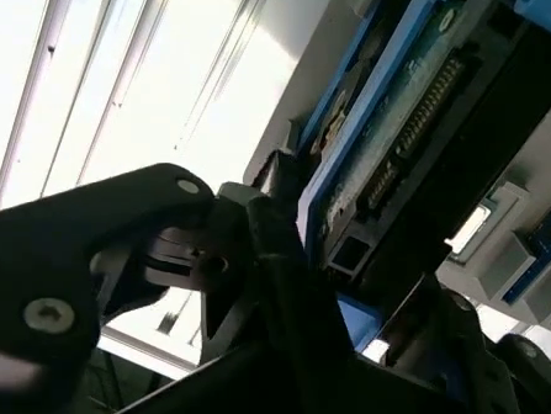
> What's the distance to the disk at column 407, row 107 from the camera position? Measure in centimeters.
about 10.3 centimeters
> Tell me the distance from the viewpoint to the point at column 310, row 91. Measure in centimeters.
about 24.4 centimeters
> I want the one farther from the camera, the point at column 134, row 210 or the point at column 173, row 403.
the point at column 134, row 210
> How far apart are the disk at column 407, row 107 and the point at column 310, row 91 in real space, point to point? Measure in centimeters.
about 14.6 centimeters
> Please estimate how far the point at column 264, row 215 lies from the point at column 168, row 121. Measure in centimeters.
about 16.7 centimeters
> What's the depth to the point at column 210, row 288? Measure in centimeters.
about 10.7 centimeters
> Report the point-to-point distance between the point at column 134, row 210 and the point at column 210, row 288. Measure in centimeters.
about 2.5 centimeters
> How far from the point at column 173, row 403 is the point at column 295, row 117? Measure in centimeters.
about 19.9 centimeters
